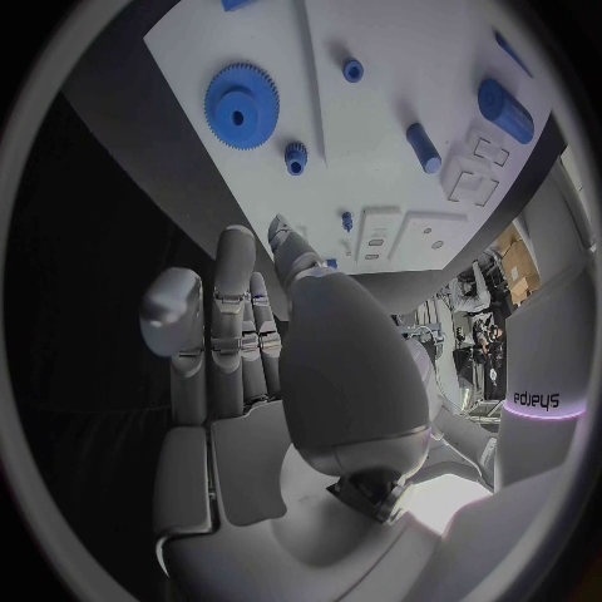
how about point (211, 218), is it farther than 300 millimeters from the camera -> Nope.
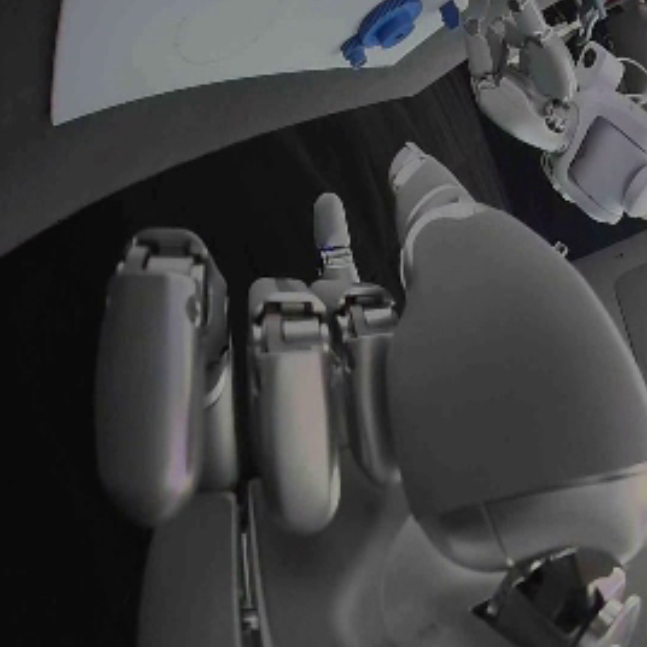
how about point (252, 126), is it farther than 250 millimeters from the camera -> Yep.
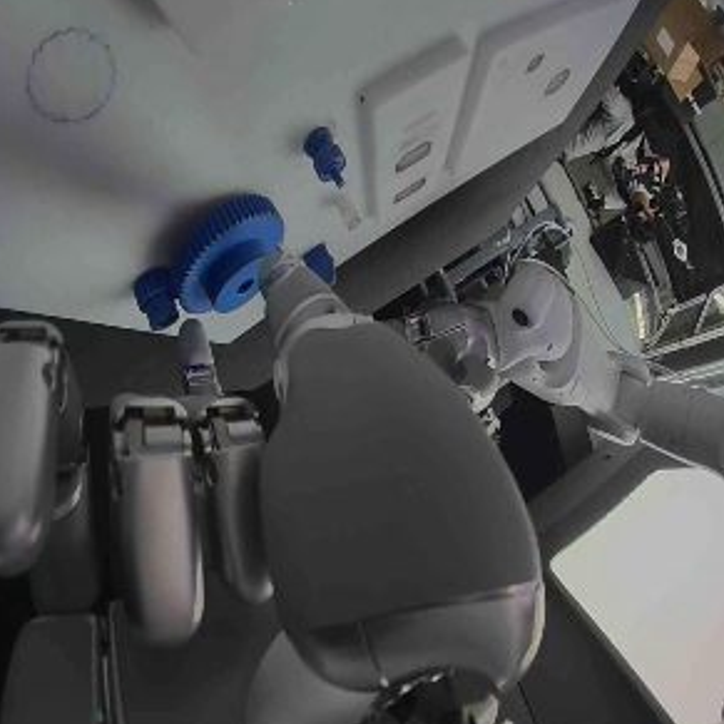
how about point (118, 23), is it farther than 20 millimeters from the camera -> Yep.
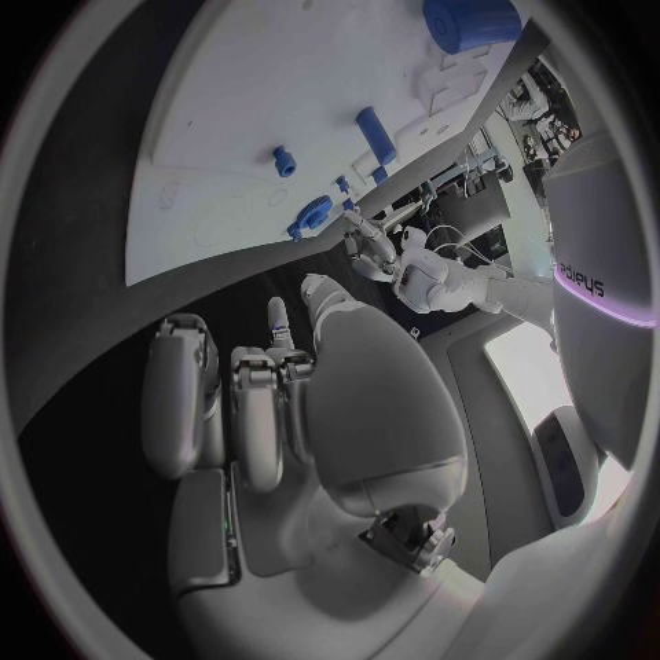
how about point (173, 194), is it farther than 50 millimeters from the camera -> Yep.
